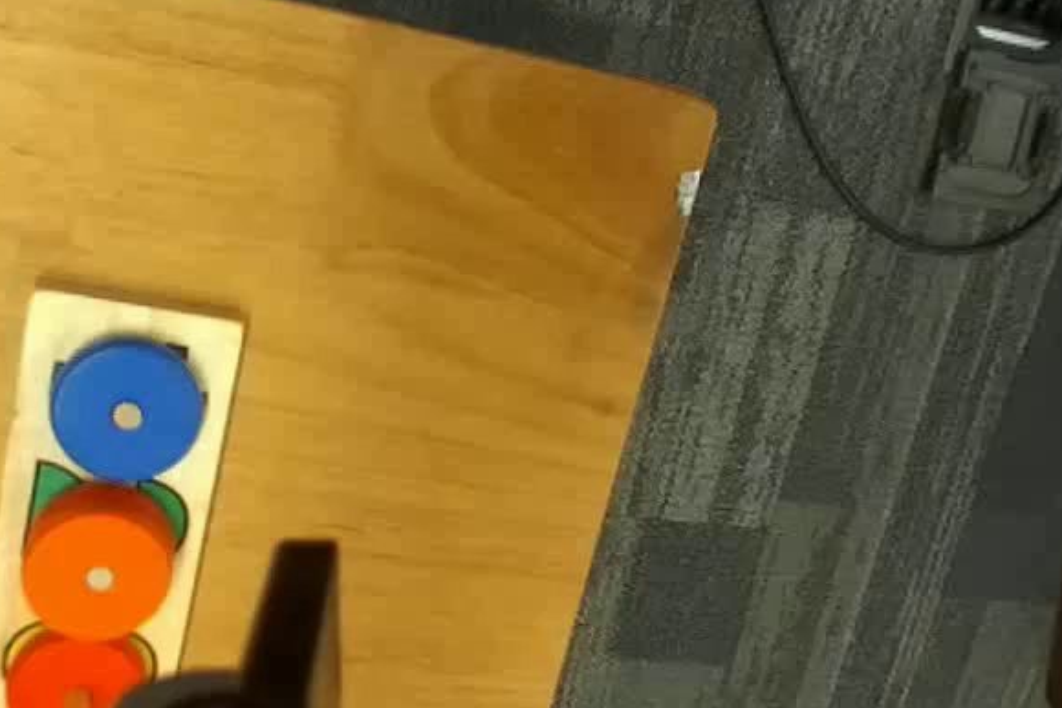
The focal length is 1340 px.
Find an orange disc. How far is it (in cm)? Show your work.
Location: (99, 549)
Endpoints: (89, 639), (106, 484)
Apparent size = √((106 - 89)² + (639 - 484)²) = 156 px
Physical size ≈ 4.0 cm
Depth = focal length · physical size / apparent size = 1340 · 4.0 / 156 = 34.4 cm
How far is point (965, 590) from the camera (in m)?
1.593
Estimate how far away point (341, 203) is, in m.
0.357
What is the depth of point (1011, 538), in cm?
158.4
